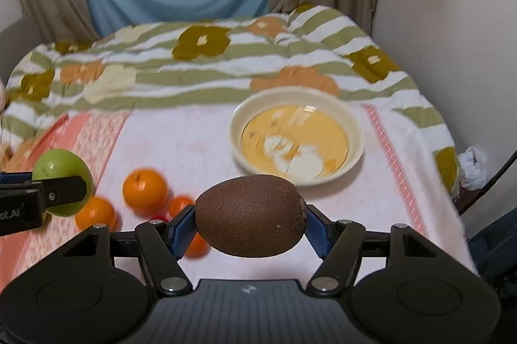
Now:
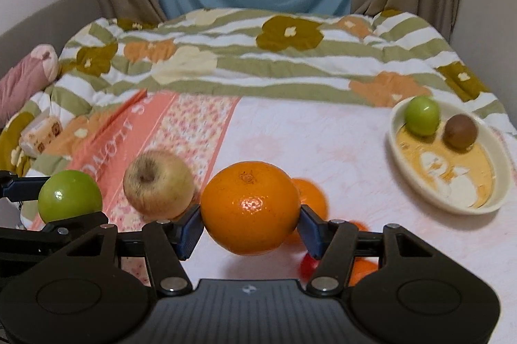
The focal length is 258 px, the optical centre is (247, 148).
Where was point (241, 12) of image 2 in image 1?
[162, 26]
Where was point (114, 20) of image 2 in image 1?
[52, 45]
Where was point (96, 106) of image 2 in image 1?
[40, 129]
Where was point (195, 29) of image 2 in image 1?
[122, 47]
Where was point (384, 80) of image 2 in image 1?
[286, 75]
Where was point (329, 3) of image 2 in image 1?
[249, 5]
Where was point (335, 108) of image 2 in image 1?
[200, 110]
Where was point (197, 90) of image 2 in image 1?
[119, 105]
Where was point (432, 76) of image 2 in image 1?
[336, 63]
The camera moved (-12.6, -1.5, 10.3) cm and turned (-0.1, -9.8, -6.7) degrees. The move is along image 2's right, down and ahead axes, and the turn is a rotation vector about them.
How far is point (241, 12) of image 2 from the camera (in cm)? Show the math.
In image 1: (162, 26)
Lens distortion: too large to triangulate
Depth by eye ~ 105.5 cm
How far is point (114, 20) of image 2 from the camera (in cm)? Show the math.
In image 1: (52, 45)
Lens distortion: too large to triangulate
Depth by eye ~ 114.8 cm
